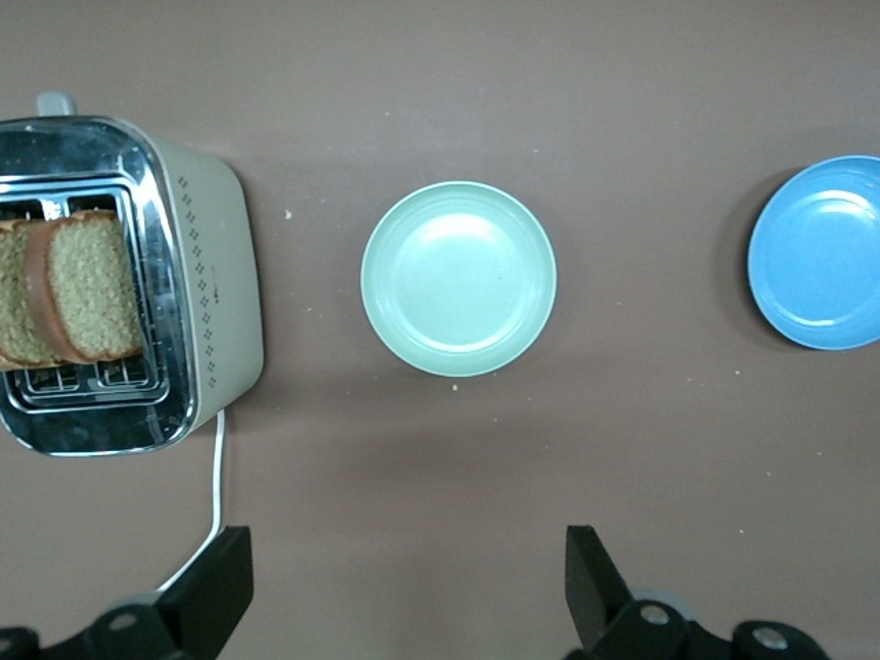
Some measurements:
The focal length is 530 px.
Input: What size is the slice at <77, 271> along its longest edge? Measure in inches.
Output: 3.9
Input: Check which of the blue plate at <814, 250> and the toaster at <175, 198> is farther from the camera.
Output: blue plate
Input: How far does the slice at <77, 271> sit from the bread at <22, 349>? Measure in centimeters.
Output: 7.4
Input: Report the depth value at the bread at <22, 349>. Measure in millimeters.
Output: 374
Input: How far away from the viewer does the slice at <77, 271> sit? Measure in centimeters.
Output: 36.0
